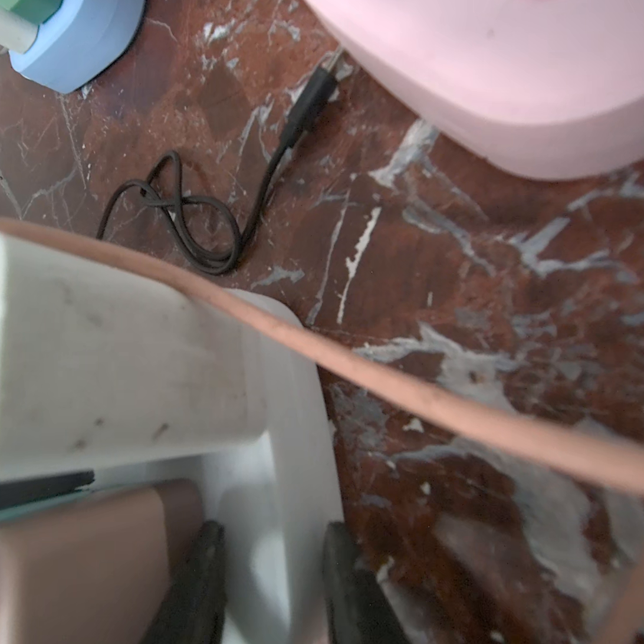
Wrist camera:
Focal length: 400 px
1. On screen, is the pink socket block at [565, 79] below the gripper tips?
no
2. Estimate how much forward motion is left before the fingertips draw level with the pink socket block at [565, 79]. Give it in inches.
0.3 in
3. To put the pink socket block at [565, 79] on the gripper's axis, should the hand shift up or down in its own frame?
up
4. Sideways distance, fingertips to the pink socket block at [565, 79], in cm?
right by 4.6 cm
